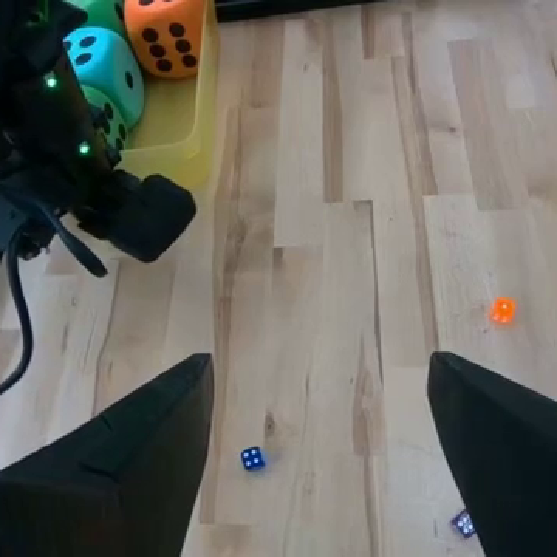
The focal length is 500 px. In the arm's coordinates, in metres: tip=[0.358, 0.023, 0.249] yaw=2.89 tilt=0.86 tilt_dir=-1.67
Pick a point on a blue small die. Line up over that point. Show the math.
Blue small die: pixel (251, 455)
Spot straight below the gripper: (362, 496)
Offset right in the picture ≈ -0.075 m
Offset up in the picture ≈ 0.027 m
Picture right, in the arm's axes = (cos(yaw), sin(yaw)) = (cos(2.89), sin(2.89)) = (-0.969, 0.249)
Picture up, in the arm's axes = (-sin(yaw), cos(yaw)) = (-0.249, -0.969)
Move = offset right × picture right + offset up × picture up = -0.075 × (-0.969, 0.249) + 0.027 × (-0.249, -0.969) = (0.066, -0.045) m
Target = tip + move = (0.358, 0.023) + (0.066, -0.045) = (0.424, -0.022) m
Distance to move = √(0.066² + (-0.045)²) = 0.080 m
Lined up to begin with (within 0.02 m)? 0.080 ≥ 0.02, so no
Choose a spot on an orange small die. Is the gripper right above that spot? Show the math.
Orange small die: pixel (502, 310)
Spot straight below the gripper: (362, 496)
Offset right in the picture ≈ 0.113 m
Offset up in the picture ≈ 0.124 m
Picture right, in the arm's axes = (cos(yaw), sin(yaw)) = (cos(2.89), sin(2.89)) = (-0.969, 0.249)
Picture up, in the arm's axes = (-sin(yaw), cos(yaw)) = (-0.249, -0.969)
Move = offset right × picture right + offset up × picture up = 0.113 × (-0.969, 0.249) + 0.124 × (-0.249, -0.969) = (-0.140, -0.092) m
Target = tip + move = (0.358, 0.023) + (-0.140, -0.092) = (0.218, -0.069) m
Distance to move = √((-0.140)² + (-0.092)²) = 0.168 m
Lined up (within 0.02 m)? 0.168 ≥ 0.02, so no
